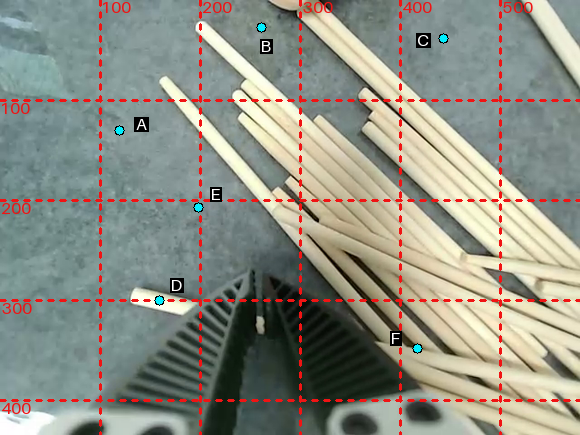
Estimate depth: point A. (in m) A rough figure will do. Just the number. 0.16
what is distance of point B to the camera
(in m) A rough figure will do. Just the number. 0.18
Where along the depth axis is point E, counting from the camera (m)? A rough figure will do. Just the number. 0.16
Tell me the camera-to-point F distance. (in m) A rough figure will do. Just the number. 0.16
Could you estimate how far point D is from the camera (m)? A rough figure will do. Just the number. 0.14
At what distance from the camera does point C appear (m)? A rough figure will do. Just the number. 0.20
